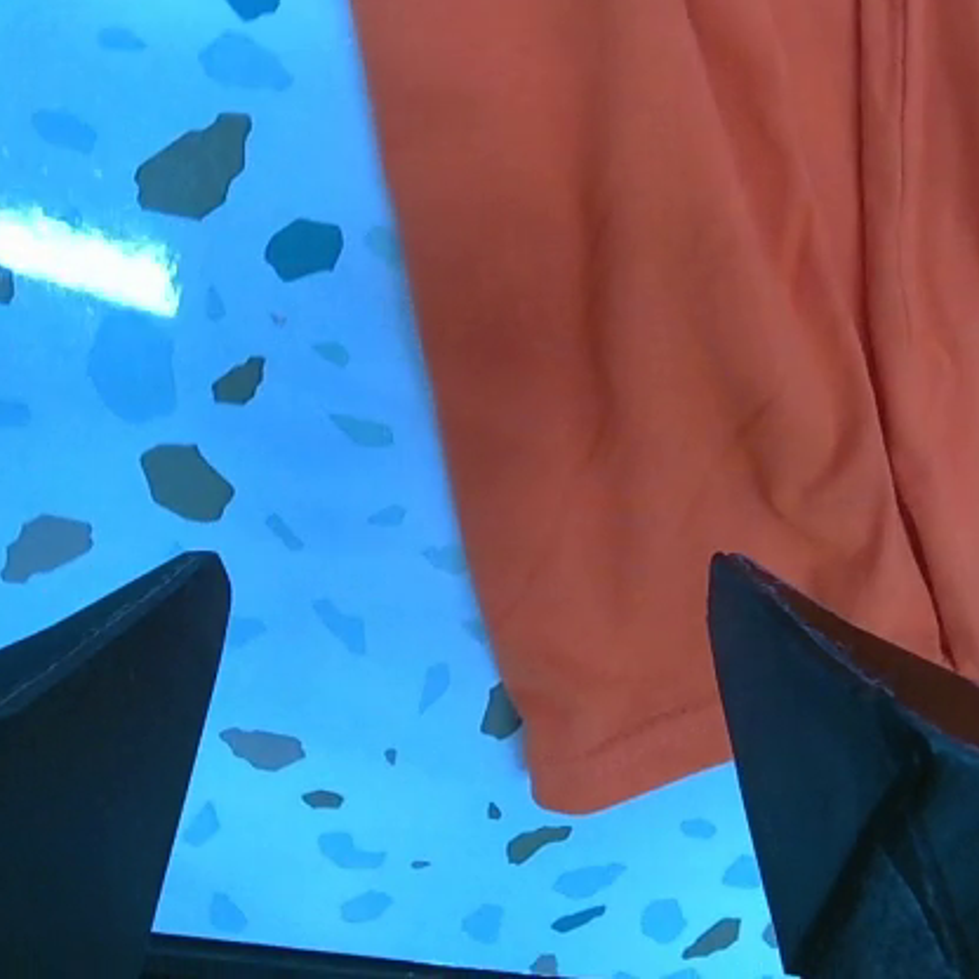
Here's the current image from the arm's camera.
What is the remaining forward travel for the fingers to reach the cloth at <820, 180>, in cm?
Looks like 9.2 centimetres.
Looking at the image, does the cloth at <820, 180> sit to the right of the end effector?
yes
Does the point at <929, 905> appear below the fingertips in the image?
Yes.
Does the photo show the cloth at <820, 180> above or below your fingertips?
In the photo, the cloth at <820, 180> is above the fingertips.
